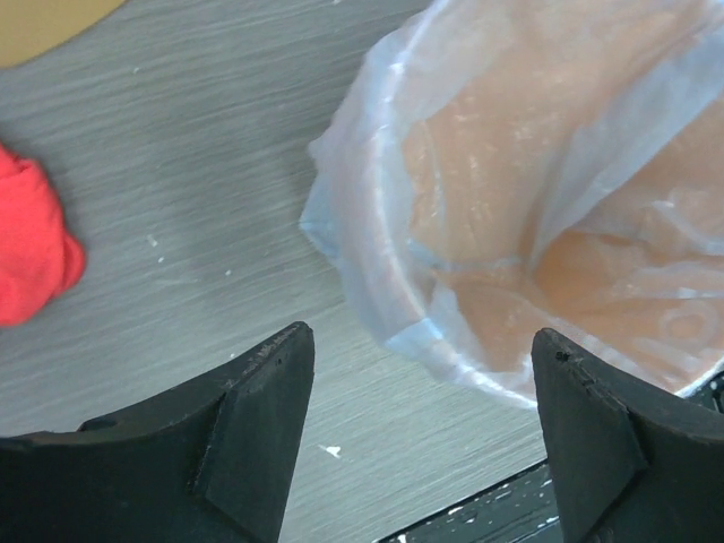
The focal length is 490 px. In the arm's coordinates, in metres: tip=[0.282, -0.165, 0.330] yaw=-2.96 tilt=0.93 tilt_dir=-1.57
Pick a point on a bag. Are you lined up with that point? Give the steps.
Bag: at (554, 189)
Spot straight below the gripper: (387, 320)
Gap right in the image ≈ 0.165 m
Gap up in the image ≈ 0.098 m
Image right, in the arm's axes = (cos(yaw), sin(yaw)) = (cos(-2.96), sin(-2.96)) = (-0.984, -0.181)
Image up, in the arm's axes = (-sin(yaw), cos(yaw)) = (0.181, -0.984)
Move = gap right × image right + gap up × image up = 0.165 × (-0.984, -0.181) + 0.098 × (0.181, -0.984) = (-0.145, -0.126) m
Goal = tip + move = (0.282, -0.165) + (-0.145, -0.126) = (0.137, -0.291) m
Distance to move = √((-0.145)² + (-0.126)²) = 0.192 m
Lined up (within 0.02 m)? 0.192 ≥ 0.02, so no
